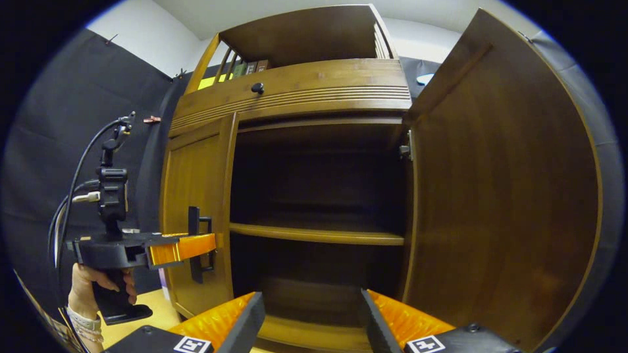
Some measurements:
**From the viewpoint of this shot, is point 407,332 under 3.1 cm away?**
no

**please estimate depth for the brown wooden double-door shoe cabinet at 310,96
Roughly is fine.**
That's 38 cm.

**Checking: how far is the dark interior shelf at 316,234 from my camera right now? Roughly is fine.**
It's about 33 cm away.

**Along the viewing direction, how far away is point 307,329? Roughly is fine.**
39 cm from the camera.

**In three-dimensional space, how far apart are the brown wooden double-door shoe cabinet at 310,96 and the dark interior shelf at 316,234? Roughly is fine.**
Close to 29 cm.

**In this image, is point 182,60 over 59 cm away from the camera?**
yes

